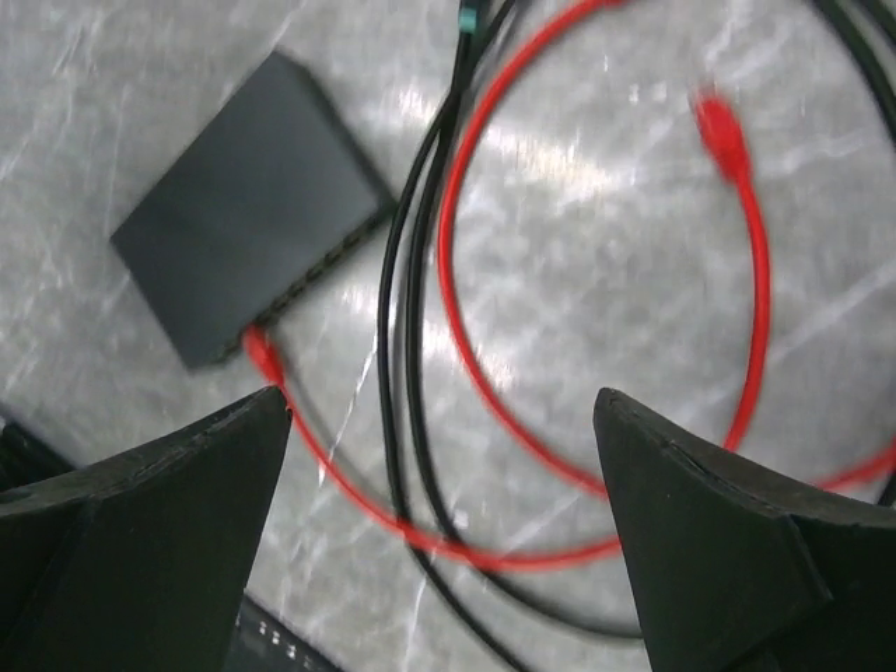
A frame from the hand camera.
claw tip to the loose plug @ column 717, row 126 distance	0.17 metres
